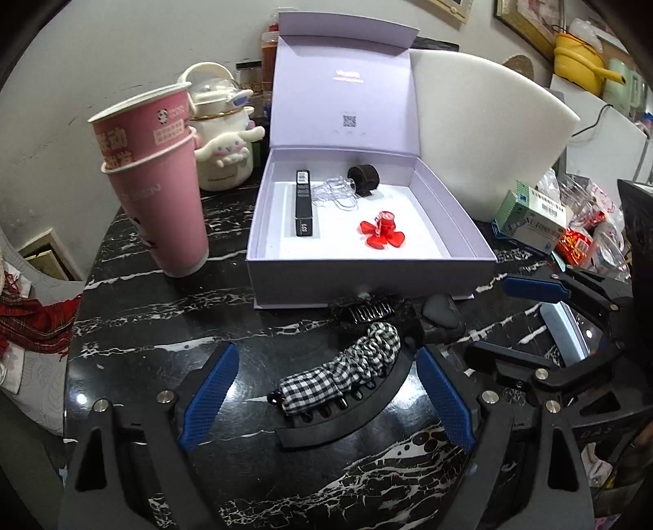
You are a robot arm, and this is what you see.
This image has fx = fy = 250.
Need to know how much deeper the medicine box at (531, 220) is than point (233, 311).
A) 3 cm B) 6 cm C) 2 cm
B) 6 cm
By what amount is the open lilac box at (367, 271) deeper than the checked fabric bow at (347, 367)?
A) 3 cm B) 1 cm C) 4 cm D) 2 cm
C) 4 cm
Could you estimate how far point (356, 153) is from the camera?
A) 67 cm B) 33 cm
B) 33 cm
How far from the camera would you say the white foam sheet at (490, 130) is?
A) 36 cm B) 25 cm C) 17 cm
B) 25 cm
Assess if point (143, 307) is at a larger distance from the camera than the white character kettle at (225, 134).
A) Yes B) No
B) No
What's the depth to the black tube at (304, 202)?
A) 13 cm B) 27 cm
B) 27 cm
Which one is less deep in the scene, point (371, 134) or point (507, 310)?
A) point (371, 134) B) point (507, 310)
B) point (507, 310)
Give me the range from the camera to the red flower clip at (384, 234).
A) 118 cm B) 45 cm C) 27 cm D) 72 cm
C) 27 cm
